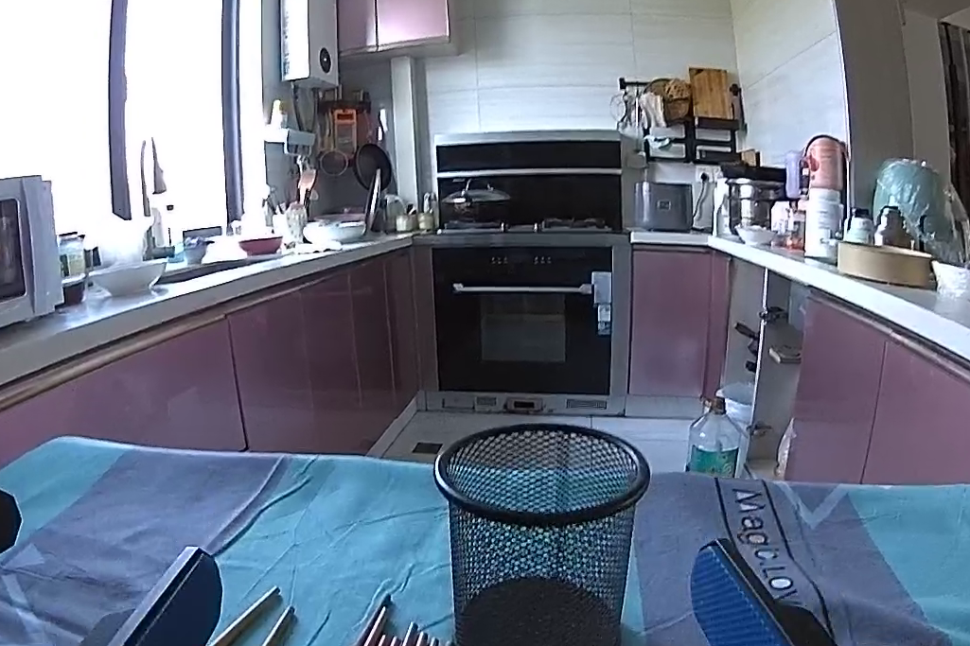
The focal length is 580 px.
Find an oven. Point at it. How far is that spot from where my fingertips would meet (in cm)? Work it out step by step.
Where the fingertips would meet: at (458, 552), depth ≈ 12.9 cm
Oven: at (531, 310), depth ≈ 236.5 cm
Forward = object depth − fingertip depth = 236.5 − 12.9 = 223.6 cm
Right of the fingertips ≈ 31.8 cm
Down from the fingertips ≈ -37.1 cm
Total distance = √(forward² + right² + down²) = √(223.6² + 31.8² + (-37.1)²) = 228.9 cm
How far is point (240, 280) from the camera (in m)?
1.165
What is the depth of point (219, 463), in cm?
44.5
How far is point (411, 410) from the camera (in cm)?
250.0
